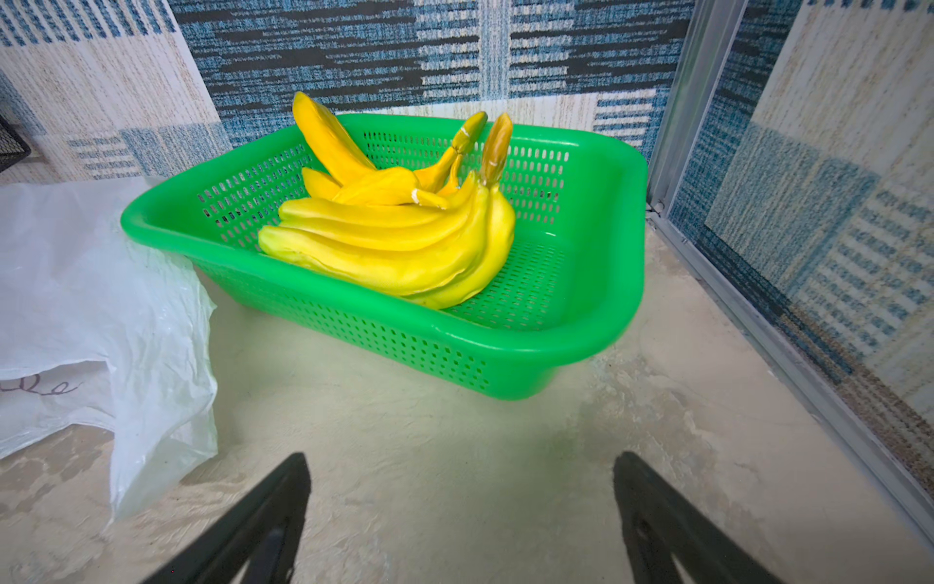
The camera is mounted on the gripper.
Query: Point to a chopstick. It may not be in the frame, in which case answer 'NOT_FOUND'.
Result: NOT_FOUND
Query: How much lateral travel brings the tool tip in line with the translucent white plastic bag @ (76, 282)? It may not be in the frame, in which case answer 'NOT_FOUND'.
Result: 253 mm to the left.
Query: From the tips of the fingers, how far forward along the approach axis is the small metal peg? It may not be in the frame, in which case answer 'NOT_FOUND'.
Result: NOT_FOUND
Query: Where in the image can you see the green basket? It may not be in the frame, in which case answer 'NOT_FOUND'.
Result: (505, 348)
